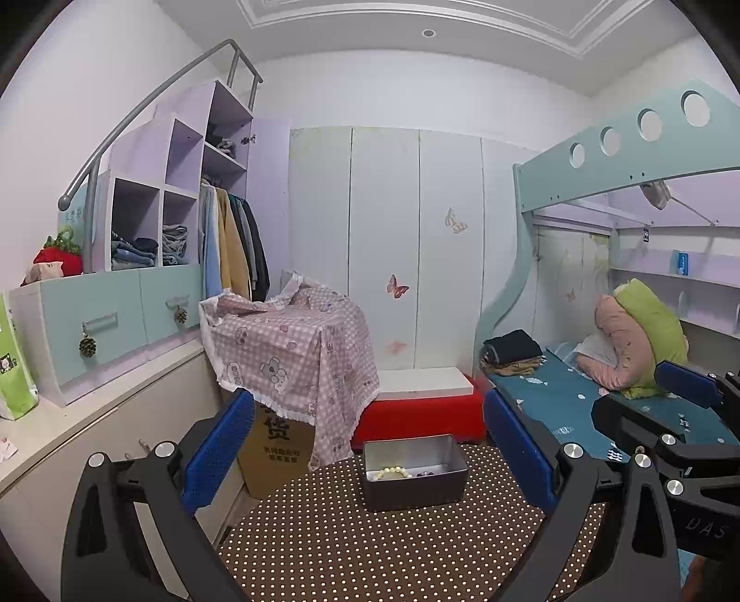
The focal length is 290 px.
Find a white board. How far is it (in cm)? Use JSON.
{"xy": [384, 189], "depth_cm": 155.9}
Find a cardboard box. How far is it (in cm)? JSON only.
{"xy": [273, 456], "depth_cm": 101.5}
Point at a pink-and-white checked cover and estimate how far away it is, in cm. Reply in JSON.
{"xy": [299, 350], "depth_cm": 89.0}
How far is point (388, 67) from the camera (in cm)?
140.5
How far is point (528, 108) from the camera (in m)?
1.448
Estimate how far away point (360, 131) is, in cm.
149.1
